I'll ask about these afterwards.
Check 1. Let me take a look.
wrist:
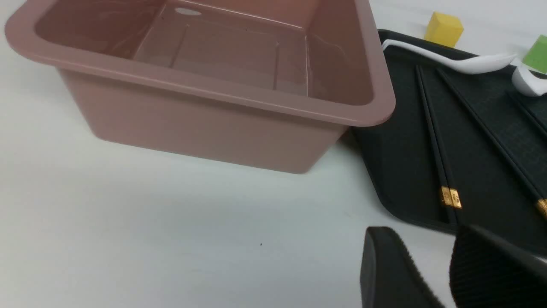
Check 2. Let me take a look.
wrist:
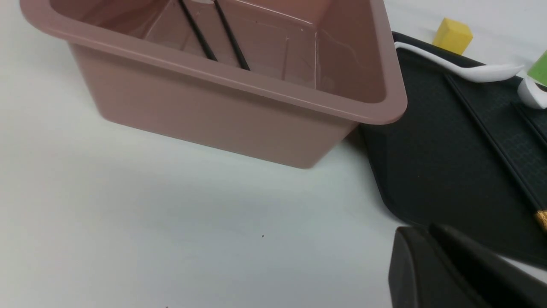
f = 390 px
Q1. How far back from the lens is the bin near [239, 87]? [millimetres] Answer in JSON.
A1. {"result_mm": 205}

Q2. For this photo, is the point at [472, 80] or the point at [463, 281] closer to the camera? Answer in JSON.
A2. {"result": "point at [463, 281]"}

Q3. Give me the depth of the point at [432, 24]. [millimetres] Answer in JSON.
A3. {"result_mm": 580}

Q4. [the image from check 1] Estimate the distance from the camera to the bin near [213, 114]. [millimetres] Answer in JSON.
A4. {"result_mm": 236}

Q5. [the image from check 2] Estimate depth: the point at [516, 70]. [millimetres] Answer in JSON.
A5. {"result_mm": 465}

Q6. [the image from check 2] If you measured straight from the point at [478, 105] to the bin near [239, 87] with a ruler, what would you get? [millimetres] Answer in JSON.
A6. {"result_mm": 343}

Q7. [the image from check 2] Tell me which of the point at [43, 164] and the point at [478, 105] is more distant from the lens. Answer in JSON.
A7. {"result": "point at [478, 105]"}

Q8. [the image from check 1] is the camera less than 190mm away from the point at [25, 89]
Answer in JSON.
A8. {"result": false}

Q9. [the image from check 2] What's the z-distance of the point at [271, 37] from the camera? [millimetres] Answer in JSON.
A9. {"result_mm": 418}

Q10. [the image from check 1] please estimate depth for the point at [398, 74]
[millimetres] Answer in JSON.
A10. {"result_mm": 439}

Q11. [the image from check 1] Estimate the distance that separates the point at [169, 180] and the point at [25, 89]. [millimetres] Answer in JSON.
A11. {"result_mm": 139}

